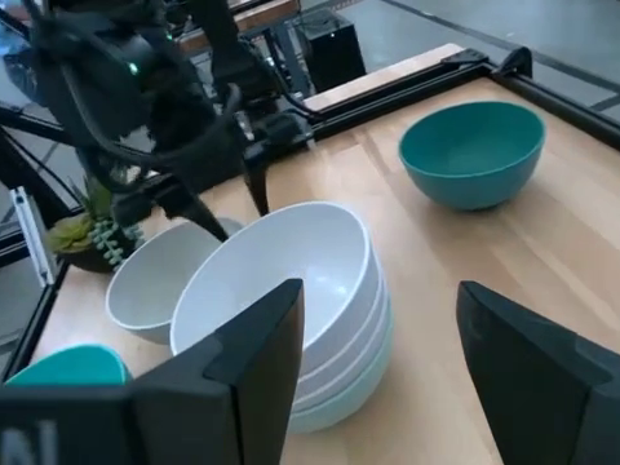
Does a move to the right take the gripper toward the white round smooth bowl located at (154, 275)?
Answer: no
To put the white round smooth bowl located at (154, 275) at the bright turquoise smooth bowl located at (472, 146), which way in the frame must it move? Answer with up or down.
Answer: up
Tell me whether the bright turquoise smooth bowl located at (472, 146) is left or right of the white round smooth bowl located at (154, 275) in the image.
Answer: right
